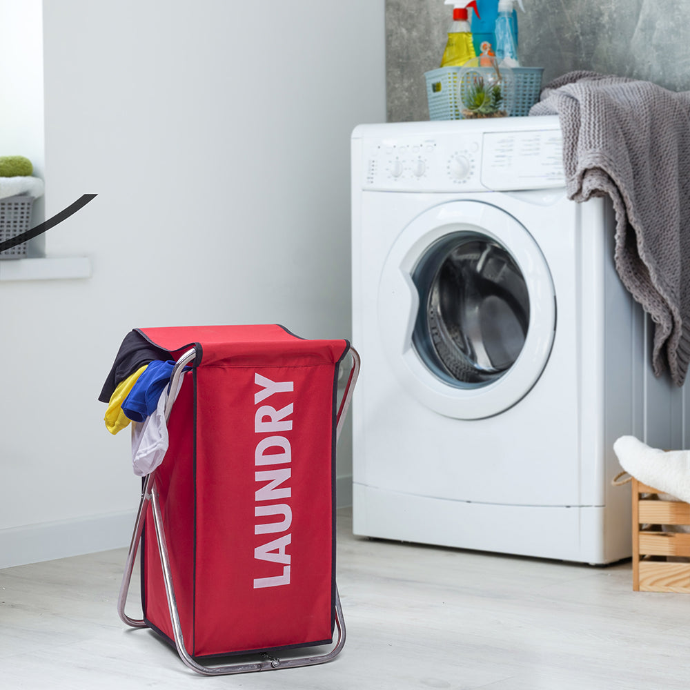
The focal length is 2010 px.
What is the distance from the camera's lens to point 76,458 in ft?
15.4

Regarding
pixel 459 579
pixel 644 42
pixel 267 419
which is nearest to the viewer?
pixel 267 419

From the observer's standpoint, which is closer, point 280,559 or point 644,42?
point 280,559

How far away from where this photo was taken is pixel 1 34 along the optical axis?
4.71 metres

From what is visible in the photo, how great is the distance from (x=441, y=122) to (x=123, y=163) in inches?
30.1

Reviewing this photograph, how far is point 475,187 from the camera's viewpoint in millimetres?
4515

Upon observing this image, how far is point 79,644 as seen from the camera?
135 inches

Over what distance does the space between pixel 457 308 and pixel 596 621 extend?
1.25m

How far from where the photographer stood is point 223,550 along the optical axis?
122 inches

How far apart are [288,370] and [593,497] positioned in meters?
1.39

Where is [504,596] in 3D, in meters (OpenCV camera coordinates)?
(0.31, 0.50, 3.96)

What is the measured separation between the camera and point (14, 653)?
3.35 metres

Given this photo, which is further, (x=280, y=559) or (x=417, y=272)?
(x=417, y=272)

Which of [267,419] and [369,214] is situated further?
[369,214]

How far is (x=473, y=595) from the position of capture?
398 centimetres

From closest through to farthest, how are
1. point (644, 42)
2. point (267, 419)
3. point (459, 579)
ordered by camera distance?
point (267, 419)
point (459, 579)
point (644, 42)

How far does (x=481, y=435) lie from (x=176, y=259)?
3.09 feet

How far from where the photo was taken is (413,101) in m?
5.84

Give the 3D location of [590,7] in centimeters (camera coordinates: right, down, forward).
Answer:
(63, -86, 517)

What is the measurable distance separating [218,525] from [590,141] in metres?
1.43

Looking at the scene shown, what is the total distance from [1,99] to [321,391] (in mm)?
1832

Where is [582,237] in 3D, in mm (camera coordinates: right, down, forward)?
(507, -229, 4293)

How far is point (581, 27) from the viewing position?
205 inches
